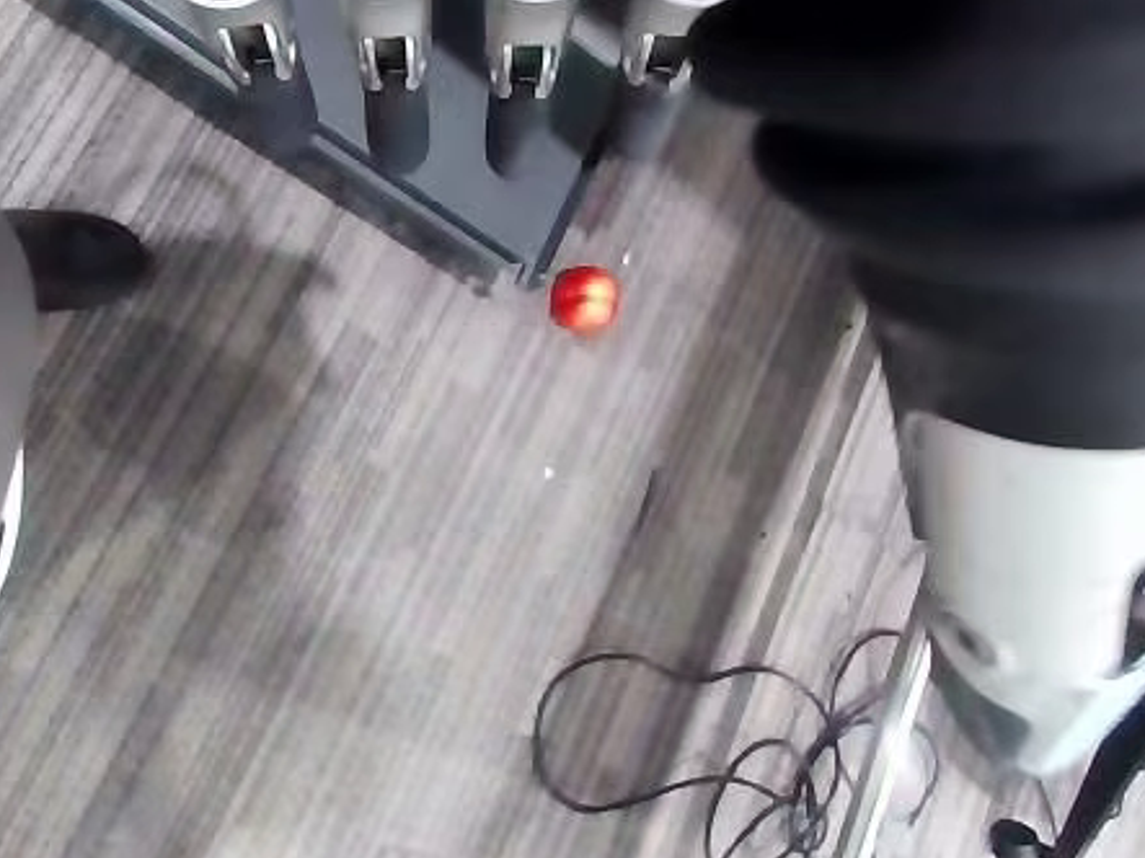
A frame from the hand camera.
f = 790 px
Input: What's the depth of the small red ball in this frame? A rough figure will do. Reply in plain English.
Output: The distance between the lens and the small red ball is 677 mm.
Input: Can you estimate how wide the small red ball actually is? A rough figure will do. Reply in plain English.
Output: A grasp on the small red ball requires a jaw opening of about 60 mm.
